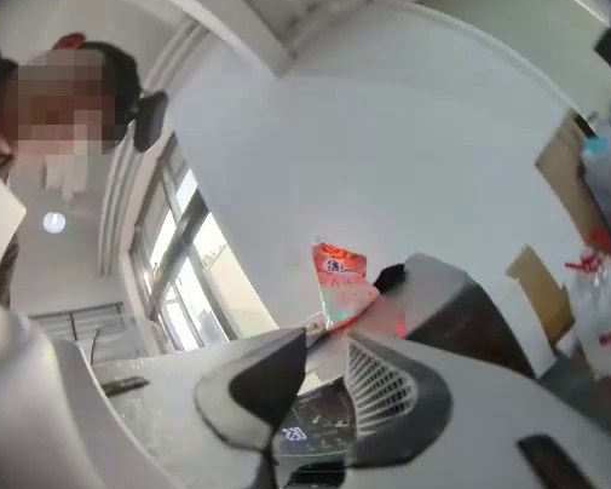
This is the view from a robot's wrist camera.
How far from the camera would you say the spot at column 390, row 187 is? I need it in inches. roughly 33.1 in
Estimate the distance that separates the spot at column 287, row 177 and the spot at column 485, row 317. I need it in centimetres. roughly 116.6 cm
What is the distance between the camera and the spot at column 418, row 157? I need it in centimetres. roughly 76.6 cm
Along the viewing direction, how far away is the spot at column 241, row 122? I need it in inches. roughly 53.0 in
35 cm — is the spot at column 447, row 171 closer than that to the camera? no
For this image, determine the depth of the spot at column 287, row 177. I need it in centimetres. roughly 113.0 cm
